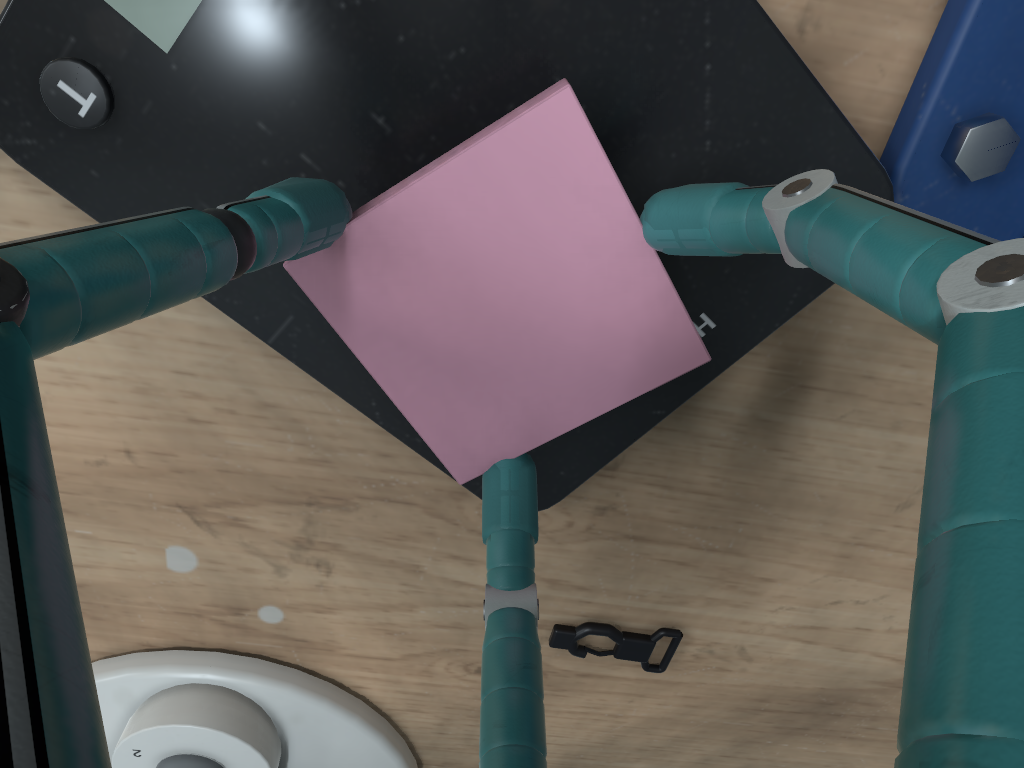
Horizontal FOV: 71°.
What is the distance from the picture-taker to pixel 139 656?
32.3 centimetres

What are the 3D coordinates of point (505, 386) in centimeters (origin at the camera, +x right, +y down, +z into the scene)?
(-0.2, 0.1, 18.3)

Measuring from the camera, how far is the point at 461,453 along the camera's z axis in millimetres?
193

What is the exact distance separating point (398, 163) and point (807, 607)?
26.1 cm

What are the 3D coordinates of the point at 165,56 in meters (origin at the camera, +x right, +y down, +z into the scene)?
(-0.091, -0.086, 0.186)

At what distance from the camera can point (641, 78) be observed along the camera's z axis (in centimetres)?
19.1

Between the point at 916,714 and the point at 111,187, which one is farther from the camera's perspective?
the point at 111,187

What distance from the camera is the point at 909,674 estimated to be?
0.186ft

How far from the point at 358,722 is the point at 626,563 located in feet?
0.49

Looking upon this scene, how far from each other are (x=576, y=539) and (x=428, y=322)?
0.511 feet

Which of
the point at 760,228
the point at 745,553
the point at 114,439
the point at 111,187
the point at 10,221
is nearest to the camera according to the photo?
the point at 760,228

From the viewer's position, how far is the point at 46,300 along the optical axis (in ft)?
0.28

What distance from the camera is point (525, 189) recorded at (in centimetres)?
15.7

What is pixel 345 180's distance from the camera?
0.667 ft

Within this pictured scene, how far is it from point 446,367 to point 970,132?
0.516 ft

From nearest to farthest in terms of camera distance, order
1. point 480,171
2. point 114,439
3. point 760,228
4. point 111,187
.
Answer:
point 760,228 → point 480,171 → point 111,187 → point 114,439

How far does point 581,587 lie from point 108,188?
23.3cm

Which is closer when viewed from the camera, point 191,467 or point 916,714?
point 916,714

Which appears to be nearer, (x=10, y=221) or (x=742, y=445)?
(x=10, y=221)

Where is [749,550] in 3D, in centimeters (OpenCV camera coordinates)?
(10.1, 7.1, 30.3)

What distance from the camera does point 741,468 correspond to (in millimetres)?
280

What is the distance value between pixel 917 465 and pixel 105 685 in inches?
14.11

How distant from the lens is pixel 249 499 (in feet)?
0.93
